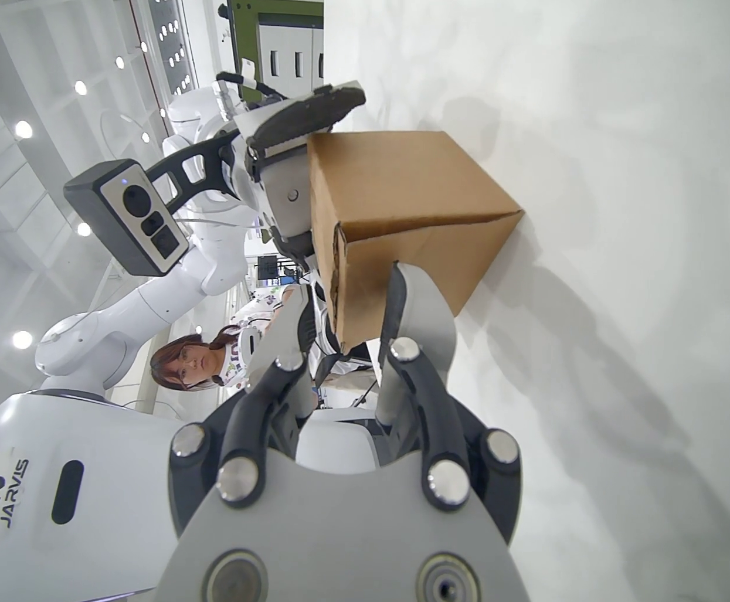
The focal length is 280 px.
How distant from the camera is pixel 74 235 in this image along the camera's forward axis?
12.367 feet

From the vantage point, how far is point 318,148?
0.431 ft

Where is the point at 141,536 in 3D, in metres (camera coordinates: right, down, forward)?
(-0.279, 0.296, 0.328)

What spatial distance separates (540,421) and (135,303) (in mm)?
601

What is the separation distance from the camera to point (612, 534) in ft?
0.31

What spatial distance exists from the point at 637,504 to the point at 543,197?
4.34 inches

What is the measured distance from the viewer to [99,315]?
461 millimetres

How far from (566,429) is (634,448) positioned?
0.03m

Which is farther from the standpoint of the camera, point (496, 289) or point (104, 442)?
point (104, 442)

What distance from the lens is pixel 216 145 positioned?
20.2cm

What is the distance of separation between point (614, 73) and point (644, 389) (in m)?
0.09

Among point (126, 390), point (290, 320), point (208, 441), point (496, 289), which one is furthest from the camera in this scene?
point (126, 390)

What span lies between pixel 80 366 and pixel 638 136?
2.230ft

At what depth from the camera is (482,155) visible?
13.1cm

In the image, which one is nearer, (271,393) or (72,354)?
(271,393)

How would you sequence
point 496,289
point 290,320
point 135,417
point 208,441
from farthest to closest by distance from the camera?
point 135,417 → point 496,289 → point 290,320 → point 208,441

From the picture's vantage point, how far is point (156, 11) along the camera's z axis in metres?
3.69

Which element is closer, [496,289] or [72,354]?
[496,289]

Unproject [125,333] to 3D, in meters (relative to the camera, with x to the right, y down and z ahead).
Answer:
(-0.432, 0.060, 0.483)

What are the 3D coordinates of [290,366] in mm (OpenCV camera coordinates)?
(-23, 19, 87)

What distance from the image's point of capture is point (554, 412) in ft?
0.38

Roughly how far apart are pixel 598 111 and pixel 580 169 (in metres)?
0.02

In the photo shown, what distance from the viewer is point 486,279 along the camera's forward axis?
0.476ft
